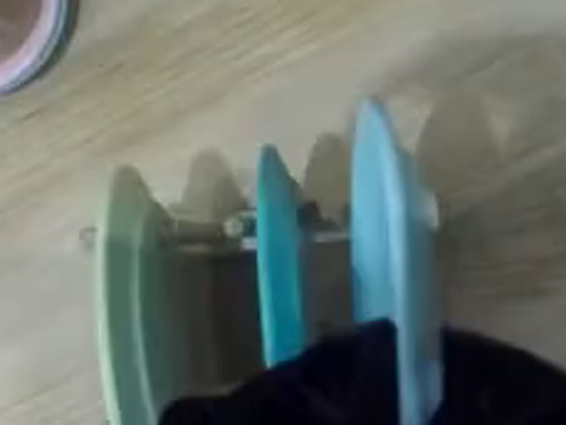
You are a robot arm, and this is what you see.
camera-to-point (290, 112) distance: 15 inches
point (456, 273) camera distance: 14 inches
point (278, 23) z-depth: 15 inches
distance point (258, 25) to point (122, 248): 6 inches
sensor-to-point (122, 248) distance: 11 inches
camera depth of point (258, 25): 15 inches
